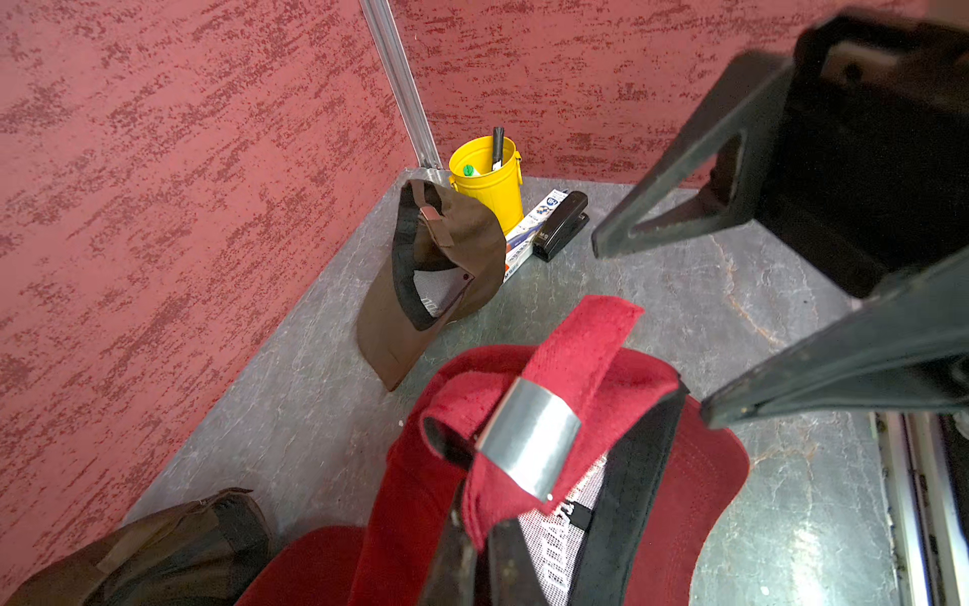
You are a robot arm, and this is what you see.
What's the range from the camera to the silver metal buckle seen at 526,440?
approximately 76 millimeters

need width of the silver metal buckle seen at 526,440
approximately 19 millimeters

